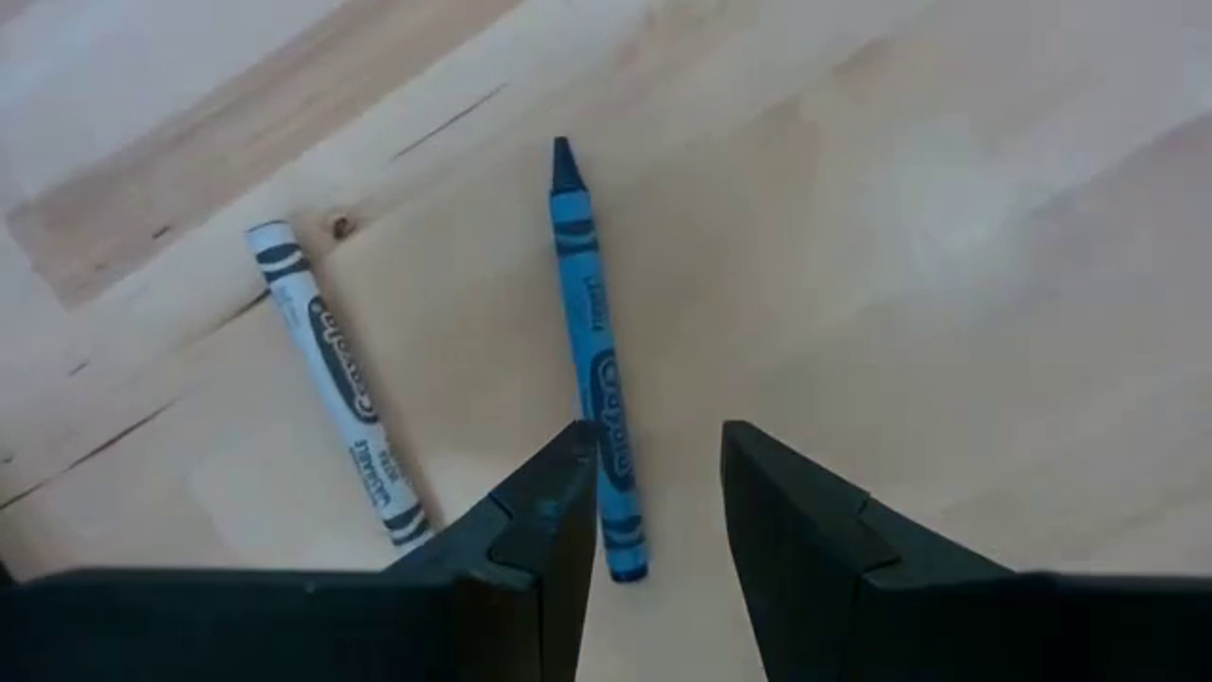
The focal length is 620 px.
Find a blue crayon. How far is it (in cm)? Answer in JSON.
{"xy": [588, 311], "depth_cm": 11.8}
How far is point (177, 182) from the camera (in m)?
0.126
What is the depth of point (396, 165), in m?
0.122
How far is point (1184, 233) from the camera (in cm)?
11.3
